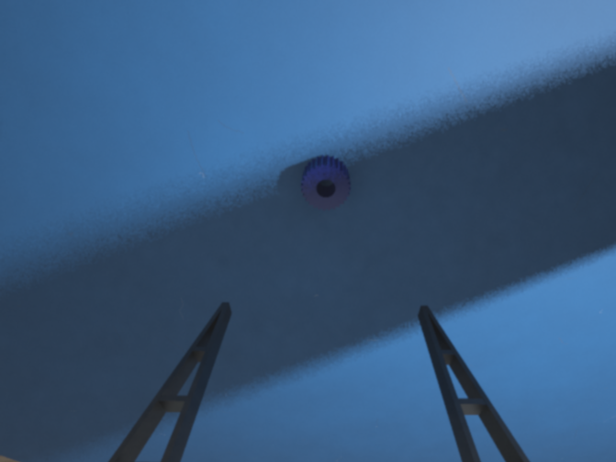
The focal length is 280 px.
**Could you estimate how far the gear is from the fingertips of the gripper in m? Roughly is fine. Tell me briefly.**
Something like 0.06 m.

**How far do I need to slide sideways to line up with point 113,17 in m? Roughly is fine. Tell me briefly.**
0.08 m left.

**How far in front of the tool tip does point 319,204 sit along the approach axis, ignoring sideways offset in m? Roughly is fine. Tell me briefly.**
About 0.04 m.

**how far do I still have to push forward to be even with point 113,17
Report lengths in m. Roughly is fine. Answer in a sentence.**
I'd say 0.06 m.

